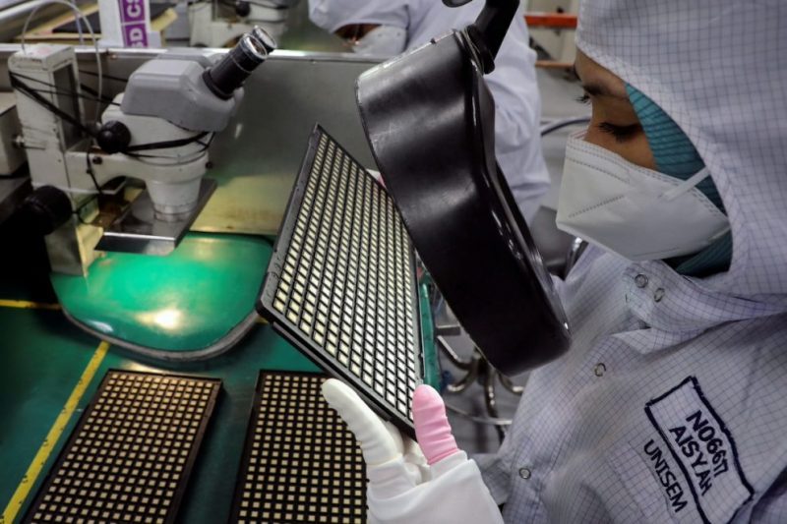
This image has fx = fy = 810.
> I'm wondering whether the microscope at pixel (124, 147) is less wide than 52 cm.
yes
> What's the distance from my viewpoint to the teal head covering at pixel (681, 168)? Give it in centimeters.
59.9 cm
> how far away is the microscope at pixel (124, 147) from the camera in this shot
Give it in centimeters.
84.7 cm
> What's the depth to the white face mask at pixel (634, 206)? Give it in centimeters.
63.8 cm
